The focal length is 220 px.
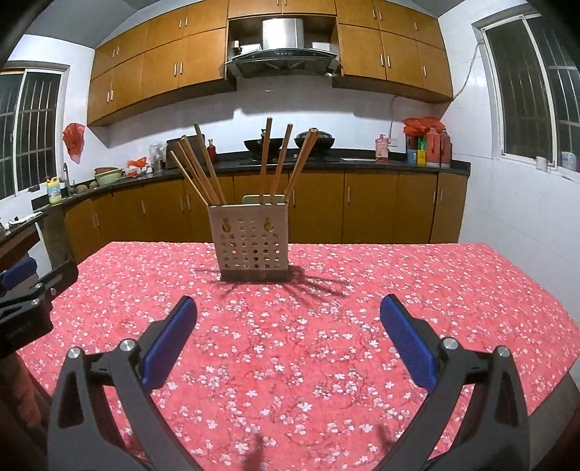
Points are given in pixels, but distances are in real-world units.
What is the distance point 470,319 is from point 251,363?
33.2cm

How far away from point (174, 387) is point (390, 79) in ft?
6.824

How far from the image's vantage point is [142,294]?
1.107 ft

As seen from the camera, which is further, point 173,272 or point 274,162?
point 274,162

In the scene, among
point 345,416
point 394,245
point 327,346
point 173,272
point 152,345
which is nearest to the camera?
point 152,345

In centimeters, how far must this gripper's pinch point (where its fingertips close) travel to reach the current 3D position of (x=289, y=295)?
23.2

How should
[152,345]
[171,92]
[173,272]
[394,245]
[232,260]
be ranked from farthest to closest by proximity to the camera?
1. [171,92]
2. [394,245]
3. [173,272]
4. [232,260]
5. [152,345]

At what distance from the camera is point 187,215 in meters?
1.523

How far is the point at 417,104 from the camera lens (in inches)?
67.11

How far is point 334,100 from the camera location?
1740 millimetres

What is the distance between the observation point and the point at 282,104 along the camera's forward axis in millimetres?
1757

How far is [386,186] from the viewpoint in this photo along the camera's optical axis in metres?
1.468

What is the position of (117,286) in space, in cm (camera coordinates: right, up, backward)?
(-35.6, -10.4, -35.2)

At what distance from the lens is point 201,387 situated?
0.188m

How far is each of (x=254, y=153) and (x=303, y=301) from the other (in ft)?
4.972

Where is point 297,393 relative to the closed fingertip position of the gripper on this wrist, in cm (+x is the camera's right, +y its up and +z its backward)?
(0.7, -12.6, -5.9)

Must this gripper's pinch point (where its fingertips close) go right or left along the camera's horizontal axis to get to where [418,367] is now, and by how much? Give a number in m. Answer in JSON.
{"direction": "right", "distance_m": 0.050}

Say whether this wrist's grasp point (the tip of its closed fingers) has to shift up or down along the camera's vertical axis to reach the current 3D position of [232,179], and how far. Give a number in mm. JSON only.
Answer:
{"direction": "up", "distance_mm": 419}

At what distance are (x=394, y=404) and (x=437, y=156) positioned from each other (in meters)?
2.032

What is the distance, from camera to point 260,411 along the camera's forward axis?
0.167 meters

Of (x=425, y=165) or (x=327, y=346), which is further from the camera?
(x=425, y=165)

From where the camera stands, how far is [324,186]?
147.3 centimetres

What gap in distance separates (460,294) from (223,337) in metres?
0.405

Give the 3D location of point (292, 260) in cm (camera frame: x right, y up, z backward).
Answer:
(0.8, -5.1, -46.8)

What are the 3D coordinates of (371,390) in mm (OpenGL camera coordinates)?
(87, -163, -182)

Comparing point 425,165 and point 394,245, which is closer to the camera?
point 394,245

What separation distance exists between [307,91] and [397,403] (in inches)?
84.71
